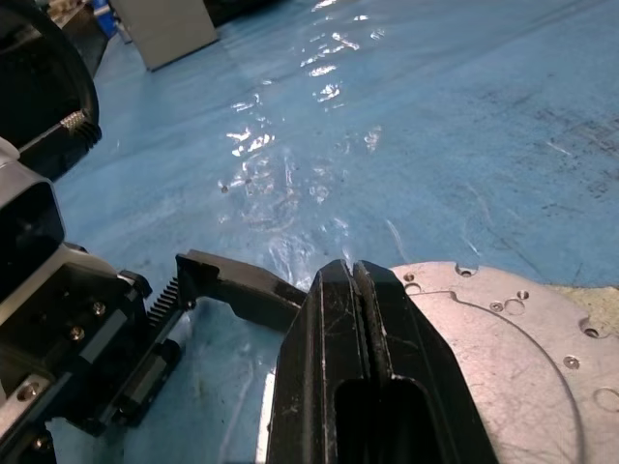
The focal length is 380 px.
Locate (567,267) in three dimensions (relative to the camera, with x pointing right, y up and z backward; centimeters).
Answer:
(10.5, -1.4, -15.2)

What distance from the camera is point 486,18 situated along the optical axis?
35.1 cm

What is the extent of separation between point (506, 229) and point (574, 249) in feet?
0.091

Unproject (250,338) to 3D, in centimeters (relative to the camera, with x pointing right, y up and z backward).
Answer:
(-2.5, -4.9, -17.5)

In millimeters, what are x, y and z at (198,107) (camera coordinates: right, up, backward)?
(-118, 138, -417)

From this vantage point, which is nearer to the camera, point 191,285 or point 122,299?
point 122,299

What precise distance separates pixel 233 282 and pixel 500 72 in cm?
24.9

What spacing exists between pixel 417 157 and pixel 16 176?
198 millimetres

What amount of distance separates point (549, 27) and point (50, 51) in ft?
1.129

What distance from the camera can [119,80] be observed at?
63.5cm

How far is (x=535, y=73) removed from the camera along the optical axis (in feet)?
0.841

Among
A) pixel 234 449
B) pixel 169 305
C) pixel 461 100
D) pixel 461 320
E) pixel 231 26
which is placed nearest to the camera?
pixel 461 320

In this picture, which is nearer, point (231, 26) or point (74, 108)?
point (74, 108)

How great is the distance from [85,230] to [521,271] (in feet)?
1.004

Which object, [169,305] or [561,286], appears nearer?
[561,286]

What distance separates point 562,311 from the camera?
0.118 m

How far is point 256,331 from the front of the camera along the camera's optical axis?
177 millimetres

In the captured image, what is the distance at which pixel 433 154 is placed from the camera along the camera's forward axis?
0.229 metres

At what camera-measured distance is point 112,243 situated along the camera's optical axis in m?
0.276

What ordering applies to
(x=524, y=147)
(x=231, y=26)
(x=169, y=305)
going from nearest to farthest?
1. (x=169, y=305)
2. (x=524, y=147)
3. (x=231, y=26)

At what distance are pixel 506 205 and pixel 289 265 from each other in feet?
0.365

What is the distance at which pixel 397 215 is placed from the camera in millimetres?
202

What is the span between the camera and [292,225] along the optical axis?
222mm
